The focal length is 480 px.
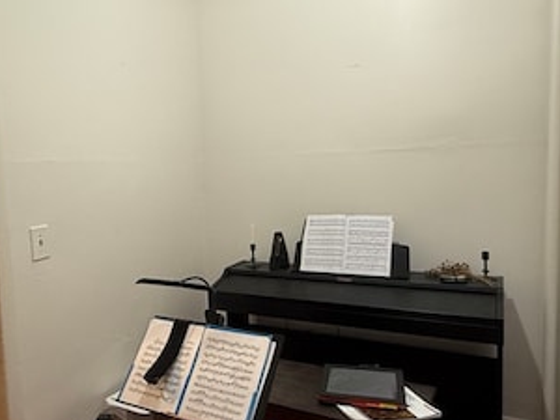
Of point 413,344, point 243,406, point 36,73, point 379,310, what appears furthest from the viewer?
point 413,344

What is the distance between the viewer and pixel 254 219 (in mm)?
2866

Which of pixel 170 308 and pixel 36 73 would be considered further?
pixel 170 308

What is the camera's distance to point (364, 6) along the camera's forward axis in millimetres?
2507

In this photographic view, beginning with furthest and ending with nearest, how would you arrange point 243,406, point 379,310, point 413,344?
point 413,344 > point 379,310 > point 243,406

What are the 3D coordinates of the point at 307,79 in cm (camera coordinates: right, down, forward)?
(13, -72, 266)

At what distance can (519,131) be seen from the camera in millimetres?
2328

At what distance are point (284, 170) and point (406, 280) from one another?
0.90 metres

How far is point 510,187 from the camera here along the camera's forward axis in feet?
7.75

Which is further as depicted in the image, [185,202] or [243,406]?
[185,202]

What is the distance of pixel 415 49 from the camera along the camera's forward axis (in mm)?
2440

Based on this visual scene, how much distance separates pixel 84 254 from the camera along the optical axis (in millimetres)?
2029

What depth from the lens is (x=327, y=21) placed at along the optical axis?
258 cm

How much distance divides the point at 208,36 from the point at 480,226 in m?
1.84

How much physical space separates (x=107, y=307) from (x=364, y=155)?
4.96 ft

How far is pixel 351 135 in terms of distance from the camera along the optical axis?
103 inches

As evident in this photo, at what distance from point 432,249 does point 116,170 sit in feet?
5.29

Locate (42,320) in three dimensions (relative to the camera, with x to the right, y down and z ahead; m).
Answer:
(-0.97, 0.44, 1.82)

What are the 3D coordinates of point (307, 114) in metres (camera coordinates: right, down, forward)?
(0.13, -0.53, 2.68)

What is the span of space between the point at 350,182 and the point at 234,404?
5.21ft

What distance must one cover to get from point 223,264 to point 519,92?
180 cm

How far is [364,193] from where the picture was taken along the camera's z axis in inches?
103

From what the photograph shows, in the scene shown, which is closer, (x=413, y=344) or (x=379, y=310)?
(x=379, y=310)
